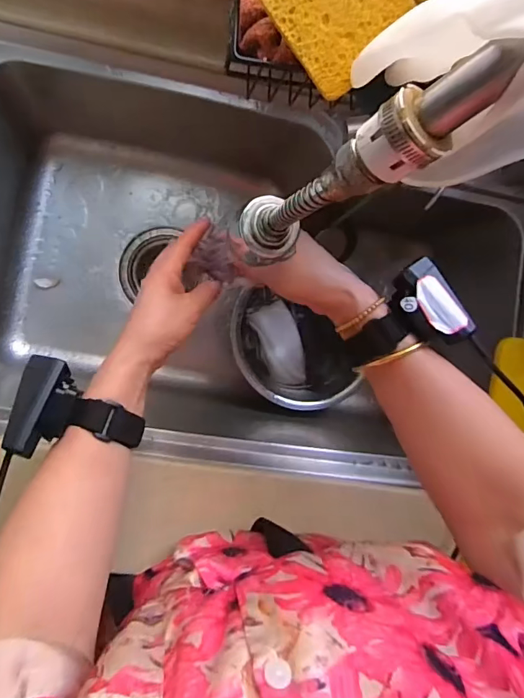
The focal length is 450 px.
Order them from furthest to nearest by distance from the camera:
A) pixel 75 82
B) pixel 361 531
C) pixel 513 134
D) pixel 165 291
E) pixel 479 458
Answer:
pixel 75 82 → pixel 361 531 → pixel 165 291 → pixel 479 458 → pixel 513 134

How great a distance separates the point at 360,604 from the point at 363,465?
0.294 m

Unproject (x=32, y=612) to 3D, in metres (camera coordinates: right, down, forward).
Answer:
(-0.132, 0.146, 0.272)

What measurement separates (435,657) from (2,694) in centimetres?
21.4

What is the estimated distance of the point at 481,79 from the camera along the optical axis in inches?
5.97

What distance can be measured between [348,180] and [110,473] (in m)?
0.259

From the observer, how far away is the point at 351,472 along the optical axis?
1.769ft

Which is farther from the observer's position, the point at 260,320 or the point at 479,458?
the point at 260,320

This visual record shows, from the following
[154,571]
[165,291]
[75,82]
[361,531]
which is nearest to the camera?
[165,291]

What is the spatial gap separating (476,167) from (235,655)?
0.920 ft

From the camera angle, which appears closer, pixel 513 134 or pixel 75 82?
pixel 513 134

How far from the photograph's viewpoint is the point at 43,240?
62.9 cm

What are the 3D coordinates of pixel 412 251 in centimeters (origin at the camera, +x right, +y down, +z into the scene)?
(23.7, -16.2, 70.8)

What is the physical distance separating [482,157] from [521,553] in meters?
0.234

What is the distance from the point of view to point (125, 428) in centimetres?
34.5

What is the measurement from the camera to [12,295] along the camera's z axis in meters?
0.623

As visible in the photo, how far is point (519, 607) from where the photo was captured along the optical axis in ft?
0.877

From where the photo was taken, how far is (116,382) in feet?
1.126

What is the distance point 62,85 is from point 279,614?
2.166ft

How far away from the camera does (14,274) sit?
24.42 inches

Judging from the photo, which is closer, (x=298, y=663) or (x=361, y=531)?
(x=298, y=663)

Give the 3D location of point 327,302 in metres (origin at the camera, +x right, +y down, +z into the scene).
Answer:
(0.053, -0.043, 0.374)

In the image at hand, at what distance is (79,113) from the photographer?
590mm
